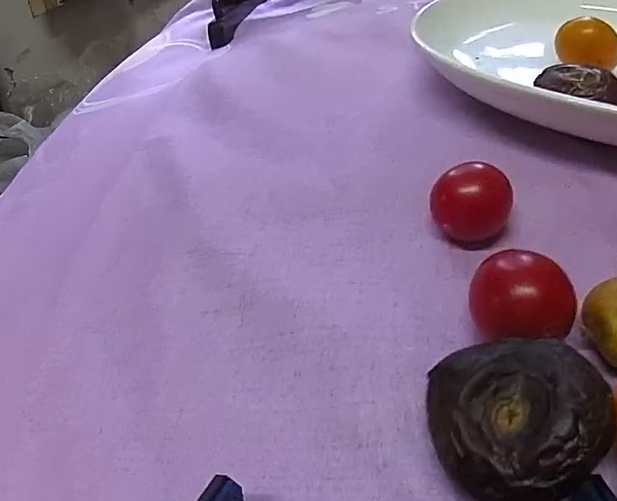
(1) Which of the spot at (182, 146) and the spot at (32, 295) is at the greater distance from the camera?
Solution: the spot at (182, 146)
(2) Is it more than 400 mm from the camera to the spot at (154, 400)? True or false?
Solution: false
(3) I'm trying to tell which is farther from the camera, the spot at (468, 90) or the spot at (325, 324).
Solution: the spot at (468, 90)
